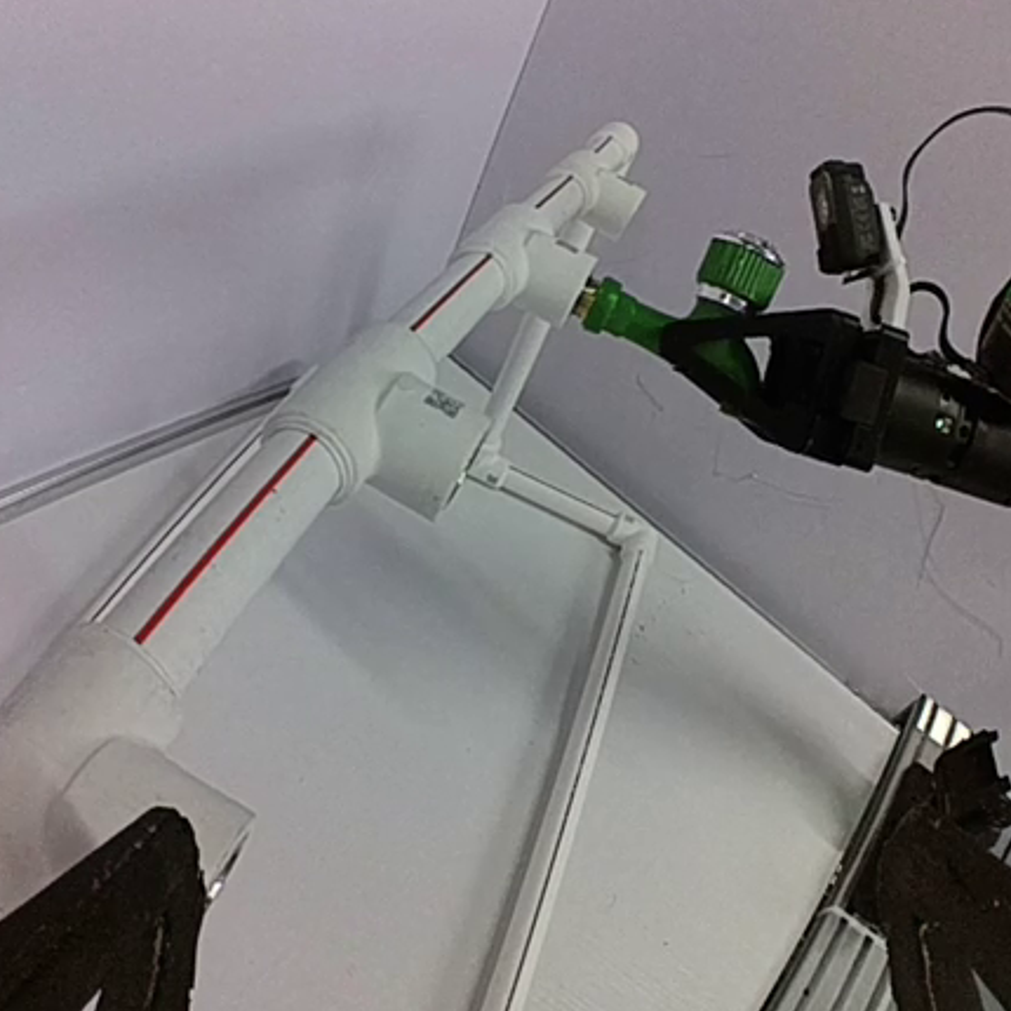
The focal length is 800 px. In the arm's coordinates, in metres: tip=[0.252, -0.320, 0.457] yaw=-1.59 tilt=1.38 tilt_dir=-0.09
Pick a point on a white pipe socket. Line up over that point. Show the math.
White pipe socket: pixel (560, 273)
Going straight down, the gripper lands: below the picture
Offset right in the picture ≈ 0.022 m
Offset up in the picture ≈ 0.285 m
Picture right, in the arm's axes = (cos(yaw), sin(yaw)) = (cos(-1.59), sin(-1.59)) = (-0.019, -1.000)
Picture up, in the arm's axes = (-sin(yaw), cos(yaw)) = (1.000, -0.019)
Move = offset right × picture right + offset up × picture up = 0.022 × (-0.019, -1.000) + 0.285 × (1.000, -0.019) = (0.285, -0.027) m
Target = tip + move = (0.252, -0.320) + (0.285, -0.027) = (0.537, -0.347) m
Distance to move = √(0.285² + (-0.027)²) = 0.286 m
Lined up before the move (within 0.02 m)? 0.286 ≥ 0.02, so no
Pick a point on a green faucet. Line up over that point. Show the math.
Green faucet: pixel (631, 316)
Going straight down, the gripper lands: below the picture
Offset right in the picture ≈ 0.059 m
Offset up in the picture ≈ 0.280 m
Picture right, in the arm's axes = (cos(yaw), sin(yaw)) = (cos(-1.59), sin(-1.59)) = (-0.019, -1.000)
Picture up, in the arm's axes = (-sin(yaw), cos(yaw)) = (1.000, -0.019)
Move = offset right × picture right + offset up × picture up = 0.059 × (-0.019, -1.000) + 0.280 × (1.000, -0.019) = (0.279, -0.064) m
Target = tip + move = (0.252, -0.320) + (0.279, -0.064) = (0.531, -0.384) m
Distance to move = √(0.279² + (-0.064)²) = 0.286 m
Lined up before the move (within 0.02 m)? 0.286 ≥ 0.02, so no
